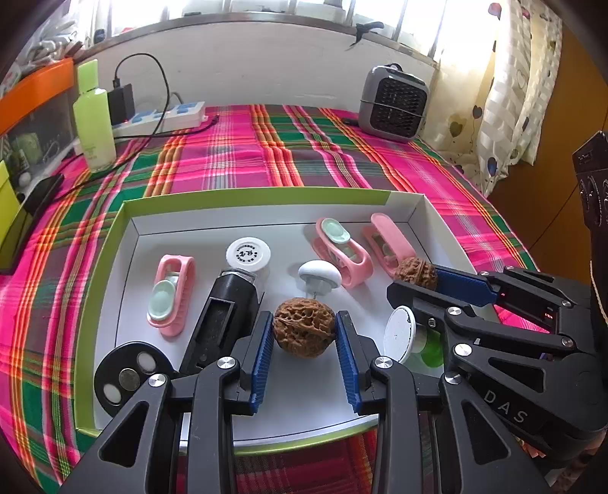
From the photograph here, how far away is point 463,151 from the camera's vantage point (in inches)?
21.26

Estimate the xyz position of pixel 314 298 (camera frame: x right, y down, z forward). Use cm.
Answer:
(0.7, 2.5, 14.3)

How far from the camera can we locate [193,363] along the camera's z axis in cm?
9.0

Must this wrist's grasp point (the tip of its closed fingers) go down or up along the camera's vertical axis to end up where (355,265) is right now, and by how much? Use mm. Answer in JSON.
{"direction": "up", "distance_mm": 31}

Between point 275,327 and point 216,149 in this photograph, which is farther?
point 216,149

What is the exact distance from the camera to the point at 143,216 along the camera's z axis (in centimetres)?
13.9

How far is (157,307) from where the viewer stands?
0.101 metres

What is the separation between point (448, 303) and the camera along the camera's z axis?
0.326 ft

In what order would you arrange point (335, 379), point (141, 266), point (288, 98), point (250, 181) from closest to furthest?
point (335, 379) < point (141, 266) < point (250, 181) < point (288, 98)

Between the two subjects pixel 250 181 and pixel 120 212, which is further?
pixel 250 181

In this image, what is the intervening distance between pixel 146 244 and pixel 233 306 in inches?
3.89

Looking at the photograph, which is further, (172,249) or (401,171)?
(401,171)

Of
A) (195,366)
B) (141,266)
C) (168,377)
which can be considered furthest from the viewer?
(141,266)

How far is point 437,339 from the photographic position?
10.9 centimetres

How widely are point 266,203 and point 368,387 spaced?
0.428 feet

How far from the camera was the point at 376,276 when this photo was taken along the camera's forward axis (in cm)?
16.2

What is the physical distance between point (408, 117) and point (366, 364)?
0.405 metres

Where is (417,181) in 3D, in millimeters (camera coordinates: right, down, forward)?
(151, -103, 274)

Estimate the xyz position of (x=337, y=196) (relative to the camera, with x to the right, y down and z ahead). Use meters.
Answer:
(0.024, -0.045, 0.167)

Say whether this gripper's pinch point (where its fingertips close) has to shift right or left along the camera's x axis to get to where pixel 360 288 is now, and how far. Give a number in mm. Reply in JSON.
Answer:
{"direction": "right", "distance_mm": 38}

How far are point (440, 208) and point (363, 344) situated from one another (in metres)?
0.226

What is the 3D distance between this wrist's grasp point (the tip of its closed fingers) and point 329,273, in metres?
0.030

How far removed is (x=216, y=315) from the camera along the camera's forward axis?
0.105 m

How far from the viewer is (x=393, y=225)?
0.161 meters

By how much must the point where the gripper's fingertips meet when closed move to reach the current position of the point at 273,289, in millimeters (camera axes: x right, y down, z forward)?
(-19, -15, 13)

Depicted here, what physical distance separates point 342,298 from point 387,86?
0.347 m

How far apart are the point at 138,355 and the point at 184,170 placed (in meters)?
0.195
